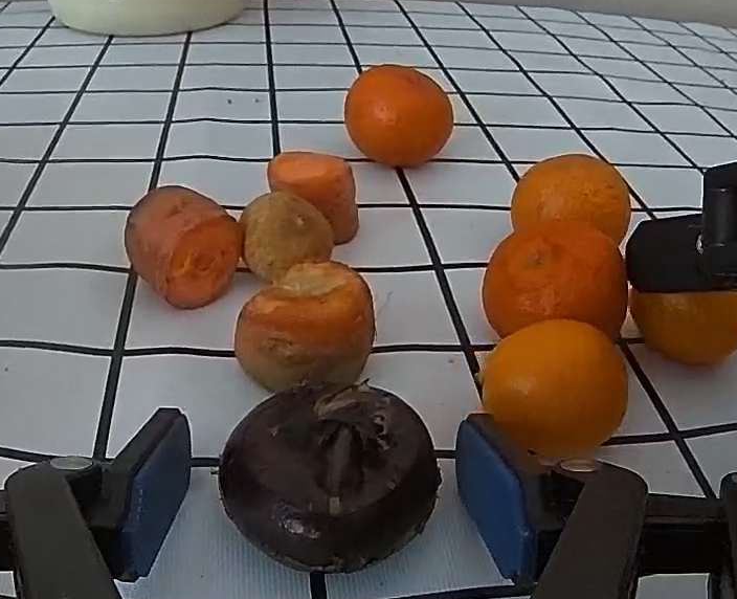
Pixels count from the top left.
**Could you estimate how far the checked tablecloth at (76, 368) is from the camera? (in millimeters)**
About 193 mm

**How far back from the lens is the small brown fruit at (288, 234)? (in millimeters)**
About 220 mm

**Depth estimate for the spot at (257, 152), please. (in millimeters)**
About 309 mm

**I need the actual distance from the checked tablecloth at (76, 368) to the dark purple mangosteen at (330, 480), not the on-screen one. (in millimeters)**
About 88 mm

